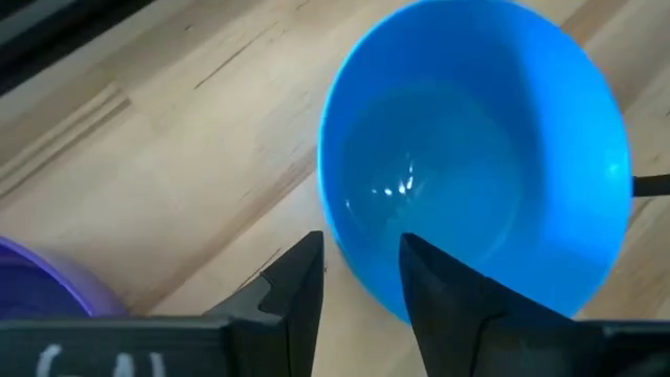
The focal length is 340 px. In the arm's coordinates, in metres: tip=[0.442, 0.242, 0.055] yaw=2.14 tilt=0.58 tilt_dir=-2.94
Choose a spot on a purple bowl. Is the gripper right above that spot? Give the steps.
Purple bowl: pixel (49, 288)
Going straight down, the gripper lands at: (344, 252)
Offset right in the picture ≈ -0.104 m
Offset up in the picture ≈ -0.012 m
Picture right, in the arm's axes = (cos(yaw), sin(yaw)) = (cos(2.14), sin(2.14)) = (-0.539, 0.842)
Picture up, in the arm's axes = (-sin(yaw), cos(yaw)) = (-0.842, -0.539)
Move = offset right · picture right + offset up · picture up = -0.104 · (-0.539, 0.842) + (-0.012) · (-0.842, -0.539) = (0.066, -0.081) m
Goal = tip + move = (0.442, 0.242) + (0.066, -0.081) = (0.508, 0.161) m
Distance to move = √(0.066² + (-0.081)²) = 0.104 m
Lined up (within 0.02 m)? 0.104 ≥ 0.02, so no
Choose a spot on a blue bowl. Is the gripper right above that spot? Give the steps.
Blue bowl: pixel (473, 145)
Going straight down, the gripper lands at: (344, 252)
Offset right in the picture ≈ 0.059 m
Offset up in the picture ≈ 0.048 m
Picture right, in the arm's axes = (cos(yaw), sin(yaw)) = (cos(2.14), sin(2.14)) = (-0.539, 0.842)
Picture up, in the arm's axes = (-sin(yaw), cos(yaw)) = (-0.842, -0.539)
Move = offset right · picture right + offset up · picture up = 0.059 · (-0.539, 0.842) + 0.048 · (-0.842, -0.539) = (-0.072, 0.024) m
Goal = tip + move = (0.442, 0.242) + (-0.072, 0.024) = (0.370, 0.266) m
Distance to move = √((-0.072)² + 0.024²) = 0.076 m
Lined up (within 0.02 m)? 0.076 ≥ 0.02, so no
